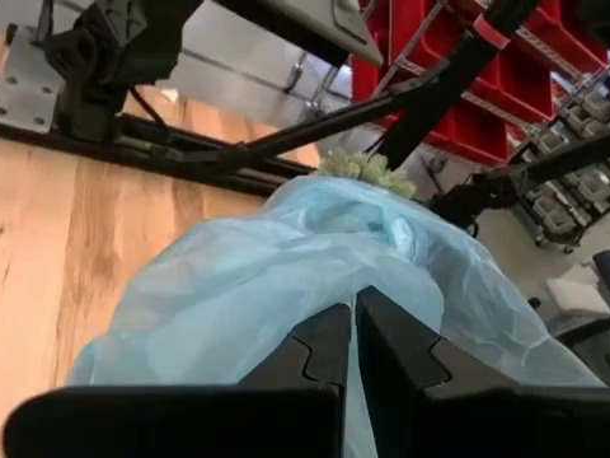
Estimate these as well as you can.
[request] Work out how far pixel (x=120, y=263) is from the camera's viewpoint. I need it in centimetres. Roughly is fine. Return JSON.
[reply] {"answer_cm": 39}
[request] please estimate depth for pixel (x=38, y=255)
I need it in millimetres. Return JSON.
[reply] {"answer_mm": 355}
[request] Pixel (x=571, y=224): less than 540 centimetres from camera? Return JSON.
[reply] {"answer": true}
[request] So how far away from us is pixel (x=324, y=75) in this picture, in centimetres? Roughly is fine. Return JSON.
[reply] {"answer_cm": 281}
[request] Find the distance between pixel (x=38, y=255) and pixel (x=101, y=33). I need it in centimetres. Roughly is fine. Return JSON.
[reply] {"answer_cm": 20}
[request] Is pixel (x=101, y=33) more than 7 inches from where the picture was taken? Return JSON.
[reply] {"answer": true}
